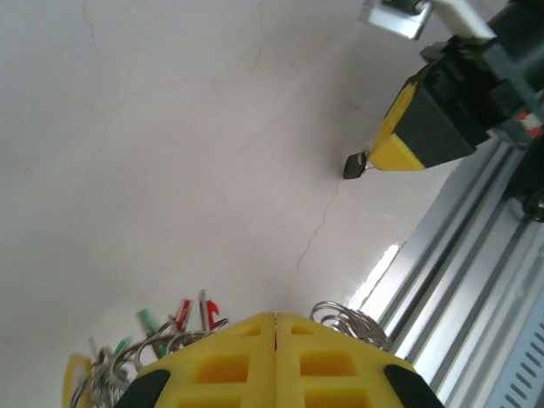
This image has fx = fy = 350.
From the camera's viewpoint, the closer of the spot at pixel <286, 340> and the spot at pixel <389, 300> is the spot at pixel <286, 340>.
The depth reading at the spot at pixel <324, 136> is 0.33 m.
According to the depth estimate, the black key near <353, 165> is 0.31 m from the camera.
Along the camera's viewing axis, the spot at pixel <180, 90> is 0.31 m out.
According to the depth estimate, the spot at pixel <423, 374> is 0.29 m from the camera.
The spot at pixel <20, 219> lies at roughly 0.26 m from the camera.
